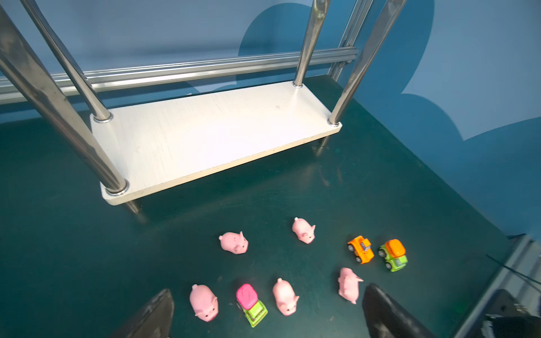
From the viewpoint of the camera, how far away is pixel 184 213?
349 mm

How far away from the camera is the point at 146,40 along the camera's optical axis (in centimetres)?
40.7

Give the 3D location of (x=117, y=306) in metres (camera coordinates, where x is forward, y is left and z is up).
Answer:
(0.265, 0.209, -0.155)

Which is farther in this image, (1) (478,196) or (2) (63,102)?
(1) (478,196)

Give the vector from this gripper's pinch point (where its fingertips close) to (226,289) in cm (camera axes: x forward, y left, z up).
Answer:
(20.5, 6.2, -10.0)

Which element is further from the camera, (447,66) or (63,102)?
(447,66)

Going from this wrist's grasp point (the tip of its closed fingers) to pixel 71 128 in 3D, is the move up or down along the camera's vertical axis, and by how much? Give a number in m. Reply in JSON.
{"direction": "up", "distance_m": 0.107}

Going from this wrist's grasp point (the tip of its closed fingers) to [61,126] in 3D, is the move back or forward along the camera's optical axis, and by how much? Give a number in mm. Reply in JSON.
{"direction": "forward", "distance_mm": 90}

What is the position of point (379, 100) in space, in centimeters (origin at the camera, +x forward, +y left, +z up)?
(63.7, -38.0, 27.2)

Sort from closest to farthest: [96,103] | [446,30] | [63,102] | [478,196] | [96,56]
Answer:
[63,102] < [96,103] < [96,56] < [446,30] < [478,196]

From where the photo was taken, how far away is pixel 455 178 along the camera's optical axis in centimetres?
54.9

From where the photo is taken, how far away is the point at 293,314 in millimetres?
298

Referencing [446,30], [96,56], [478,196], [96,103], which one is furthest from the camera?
[478,196]

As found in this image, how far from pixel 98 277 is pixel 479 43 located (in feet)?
2.85

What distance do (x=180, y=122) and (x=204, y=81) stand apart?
19.6cm

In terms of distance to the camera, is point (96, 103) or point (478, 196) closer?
point (96, 103)

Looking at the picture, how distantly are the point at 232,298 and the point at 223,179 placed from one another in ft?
0.69

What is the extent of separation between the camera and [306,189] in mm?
428

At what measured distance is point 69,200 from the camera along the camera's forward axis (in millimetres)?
325

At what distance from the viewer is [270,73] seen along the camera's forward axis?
0.58 m

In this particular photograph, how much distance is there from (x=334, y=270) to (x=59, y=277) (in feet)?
1.41

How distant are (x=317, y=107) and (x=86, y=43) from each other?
0.50 metres

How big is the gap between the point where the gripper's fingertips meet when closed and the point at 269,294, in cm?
24.0

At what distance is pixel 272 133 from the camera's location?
1.324 feet

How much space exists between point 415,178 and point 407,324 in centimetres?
57.9

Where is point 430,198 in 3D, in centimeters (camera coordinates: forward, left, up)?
(49.0, -42.5, -2.6)

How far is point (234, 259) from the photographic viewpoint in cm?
32.4
